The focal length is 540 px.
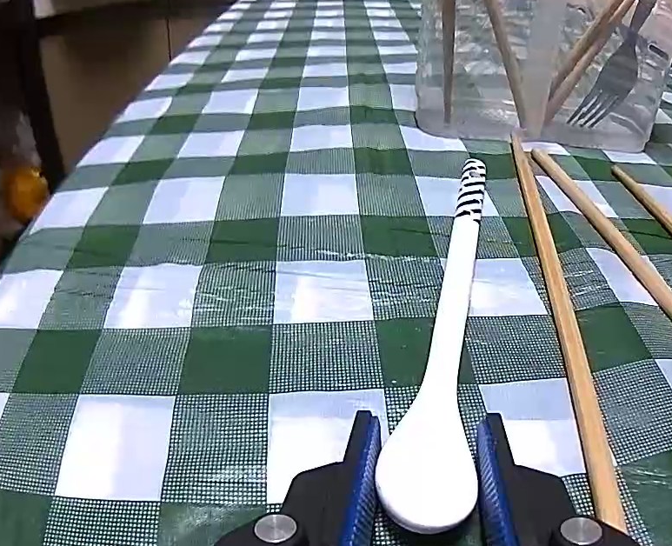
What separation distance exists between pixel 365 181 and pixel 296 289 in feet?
0.248

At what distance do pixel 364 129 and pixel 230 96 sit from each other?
0.101 meters

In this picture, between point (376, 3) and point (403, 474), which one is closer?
point (403, 474)

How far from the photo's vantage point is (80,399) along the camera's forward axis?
139 millimetres

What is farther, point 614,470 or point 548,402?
point 548,402

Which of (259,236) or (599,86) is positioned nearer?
(259,236)

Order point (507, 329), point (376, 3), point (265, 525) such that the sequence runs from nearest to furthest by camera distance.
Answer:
point (265, 525), point (507, 329), point (376, 3)

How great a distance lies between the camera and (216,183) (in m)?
0.232

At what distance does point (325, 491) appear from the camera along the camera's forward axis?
92mm

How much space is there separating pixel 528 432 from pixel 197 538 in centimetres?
8.6

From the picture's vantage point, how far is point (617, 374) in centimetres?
13.9

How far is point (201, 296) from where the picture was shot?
0.173 metres

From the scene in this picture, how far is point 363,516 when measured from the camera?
3.67 inches

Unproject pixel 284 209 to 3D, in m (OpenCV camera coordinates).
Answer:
(-0.021, -0.025, 0.213)

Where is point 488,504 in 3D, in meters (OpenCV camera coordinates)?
(0.028, 0.045, 0.093)

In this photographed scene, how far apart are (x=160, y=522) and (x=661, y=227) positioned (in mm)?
223

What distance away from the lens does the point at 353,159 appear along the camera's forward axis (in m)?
0.246

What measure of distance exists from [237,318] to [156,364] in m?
0.030

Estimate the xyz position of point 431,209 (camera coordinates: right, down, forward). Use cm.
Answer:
(3.8, -2.6, 21.3)

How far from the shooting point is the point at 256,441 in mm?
130

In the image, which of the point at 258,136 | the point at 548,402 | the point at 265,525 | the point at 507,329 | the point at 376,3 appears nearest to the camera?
the point at 265,525

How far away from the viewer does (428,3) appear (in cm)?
24.0

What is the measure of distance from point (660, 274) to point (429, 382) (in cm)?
11.4
